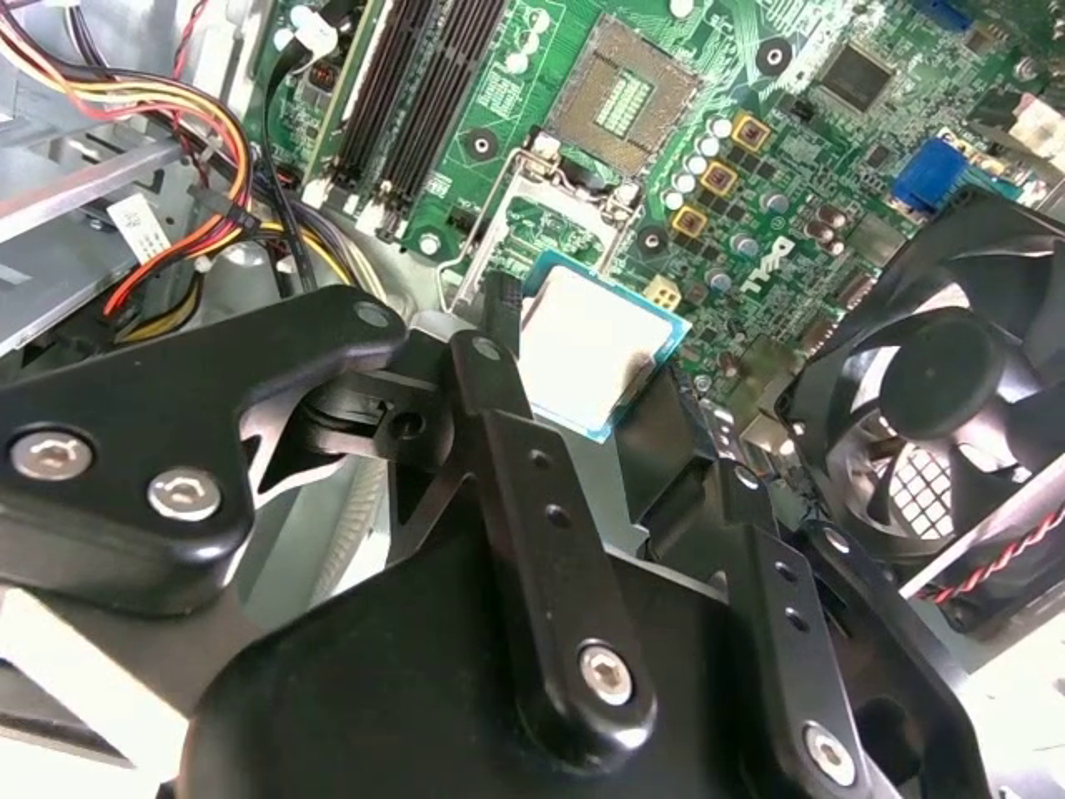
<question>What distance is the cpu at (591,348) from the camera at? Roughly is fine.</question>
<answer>15 centimeters</answer>
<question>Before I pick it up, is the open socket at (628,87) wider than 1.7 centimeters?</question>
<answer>yes</answer>
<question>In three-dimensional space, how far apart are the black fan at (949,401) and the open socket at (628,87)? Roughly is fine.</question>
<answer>15 centimeters</answer>
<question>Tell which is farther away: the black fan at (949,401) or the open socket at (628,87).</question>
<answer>the open socket</answer>
